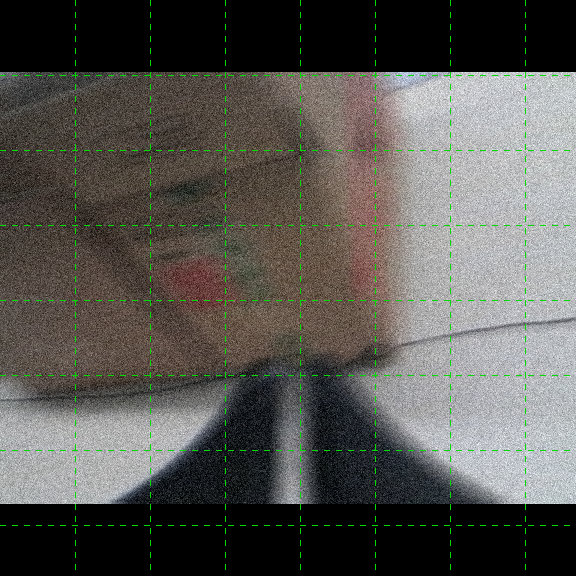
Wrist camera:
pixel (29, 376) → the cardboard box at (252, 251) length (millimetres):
280
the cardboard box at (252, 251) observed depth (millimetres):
308
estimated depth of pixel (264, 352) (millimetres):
388
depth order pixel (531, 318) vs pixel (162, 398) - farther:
pixel (162, 398)
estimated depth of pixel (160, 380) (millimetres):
451
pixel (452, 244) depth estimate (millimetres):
429
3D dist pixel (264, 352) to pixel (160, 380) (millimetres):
112
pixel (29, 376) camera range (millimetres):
474
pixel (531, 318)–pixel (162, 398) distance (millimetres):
280
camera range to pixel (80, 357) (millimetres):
436
